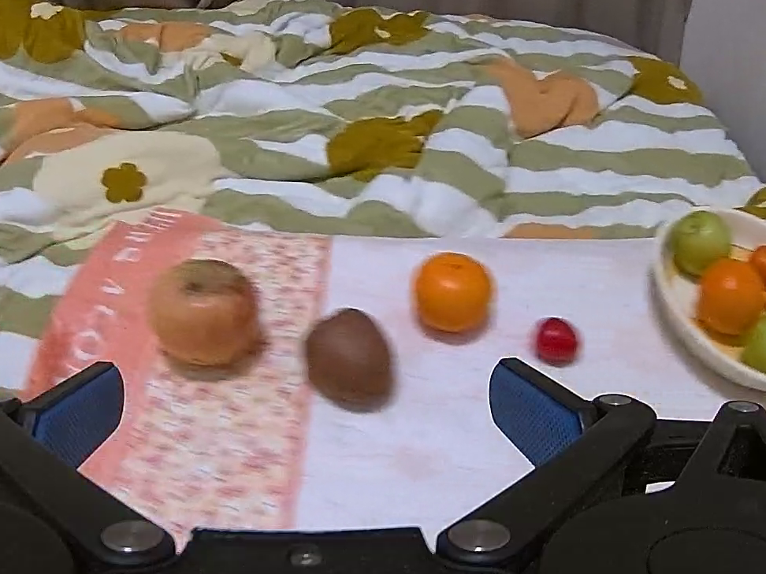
> Seen from in front of a backlit sign showing this photo, does the big green fruit at x=700, y=237 appear to the right or left of the small red fruit at x=555, y=337?
right
> A curtain drawn across the picture starting from the left side would cover which first, the tangerine at x=450, y=283 or the big green fruit at x=700, y=237?
the tangerine
> To decrease the gap between the small red fruit at x=555, y=337 and the brown fruit at x=345, y=347 by moving only the small red fruit at x=555, y=337, do I sweep it left or right in the image?
left
> If someone viewed this photo upside down, would the brown fruit at x=345, y=347 look higher than the big green fruit at x=700, y=237 to them?
yes
> To crop the brown fruit at x=345, y=347 out of the photo while keeping the big green fruit at x=700, y=237, which edge should you trim from: bottom or top?
bottom
